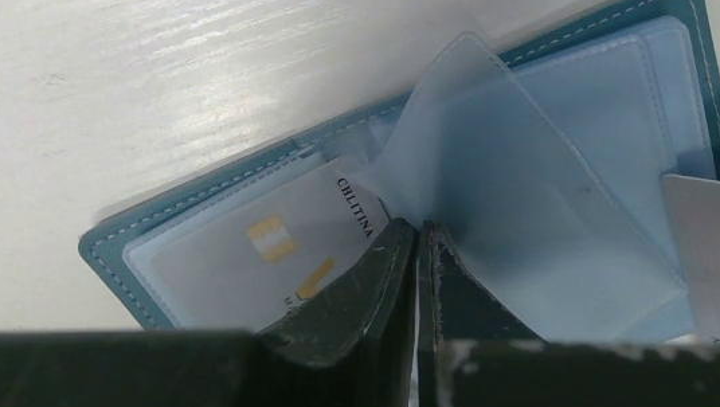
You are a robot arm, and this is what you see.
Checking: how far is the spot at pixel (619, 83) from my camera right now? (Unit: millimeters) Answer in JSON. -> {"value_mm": 128}
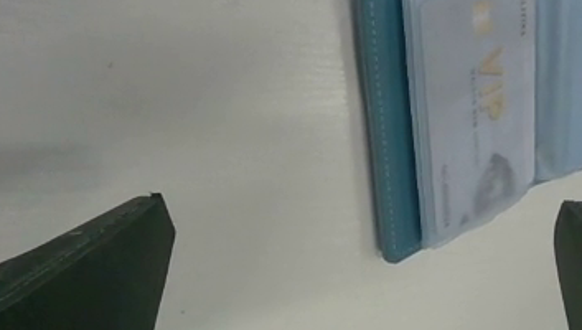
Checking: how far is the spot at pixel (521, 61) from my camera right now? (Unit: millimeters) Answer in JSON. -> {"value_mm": 249}
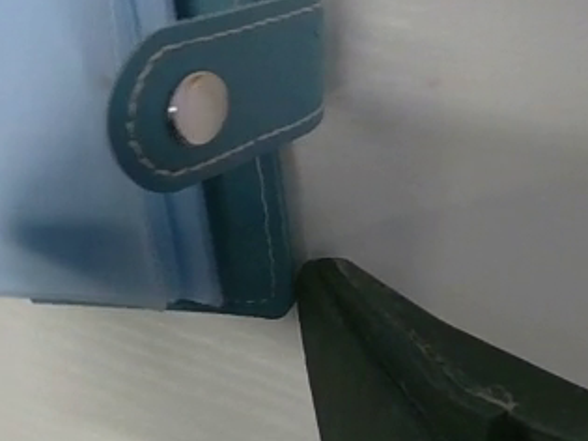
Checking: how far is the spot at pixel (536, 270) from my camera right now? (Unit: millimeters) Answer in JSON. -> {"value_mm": 146}
